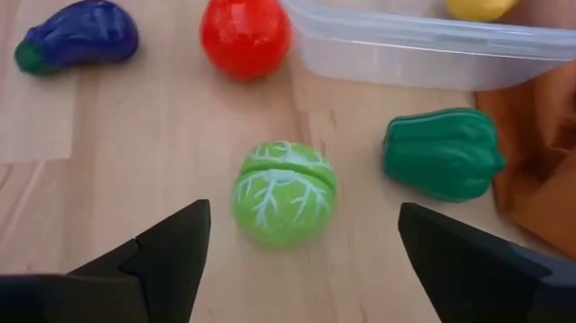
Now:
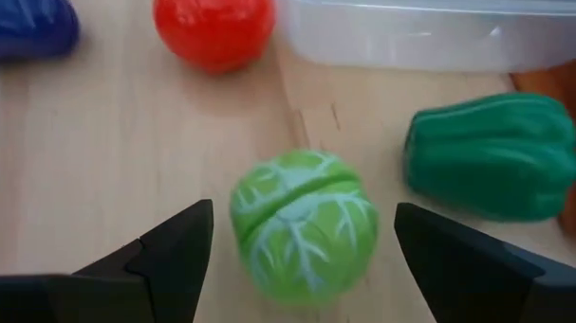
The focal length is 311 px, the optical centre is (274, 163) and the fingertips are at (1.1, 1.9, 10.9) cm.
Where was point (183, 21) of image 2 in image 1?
[223, 41]
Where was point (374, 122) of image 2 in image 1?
[363, 124]
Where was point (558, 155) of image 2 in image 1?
[484, 153]
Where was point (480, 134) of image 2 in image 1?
[435, 136]
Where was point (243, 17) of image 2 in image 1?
[266, 40]
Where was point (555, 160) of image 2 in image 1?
[481, 156]
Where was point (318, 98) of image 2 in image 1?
[321, 103]
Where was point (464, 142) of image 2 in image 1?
[423, 141]
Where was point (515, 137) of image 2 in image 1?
[457, 140]
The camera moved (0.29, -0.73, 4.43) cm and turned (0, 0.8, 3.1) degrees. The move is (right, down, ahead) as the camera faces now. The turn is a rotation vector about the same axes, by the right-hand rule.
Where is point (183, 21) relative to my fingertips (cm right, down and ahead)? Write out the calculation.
In image 1: (223, 41)
Lens distortion: small
Corrected for the turn = (223, 41) rotated by (0, -0.8, -3.1) degrees = (212, 44)
Shift in x = 212 - 183 = 29 px
Pixels from centre = 212 - 274 = -62 px
Depth = (focal length * move right - pixels from centre * move ahead) / shift = (311 * 0.29 - (-62) * 4.43) / 29 = (90.19 - (-274.66)) / 29 = 364.85 / 29 = 12.6 cm
Right of the camera = (x - centre x) * depth / focal length = (183 - 274) * 12.6 / 311 = -3.7 cm
Down from the camera = (y - centre y) * depth / focal length = (21 - 163) * 12.6 / 311 = -5.8 cm
From the fingertips = (right, down, depth) - fingertips = (-3.7, -5.8, 12.6) - (1.1, 1.9, 10.9) = (-4.8, -7.7, 1.7) cm
Would the fingertips close on that exact spot? no
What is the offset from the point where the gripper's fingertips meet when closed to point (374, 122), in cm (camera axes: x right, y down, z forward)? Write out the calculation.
In image 1: (363, 124)
Lens distortion: small
Corrected for the turn = (363, 124) rotated by (0, -0.8, -3.1) degrees = (356, 120)
Shift in x = 356 - 374 = -18 px
Pixels from centre = 356 - 274 = 82 px
Depth = (focal length * move right - pixels from centre * move ahead) / shift = (311 * 0.29 - 82 * 4.43) / (-18) = (90.19 - 363.26) / (-18) = -273.07 / (-18) = 15.2 cm
Right of the camera = (x - centre x) * depth / focal length = (374 - 274) * 15.2 / 311 = 4.9 cm
Down from the camera = (y - centre y) * depth / focal length = (122 - 163) * 15.2 / 311 = -2.0 cm
From the fingertips = (right, down, depth) - fingertips = (4.9, -2.0, 15.2) - (1.1, 1.9, 10.9) = (3.8, -3.9, 4.3) cm
Would the fingertips close on that exact spot? no
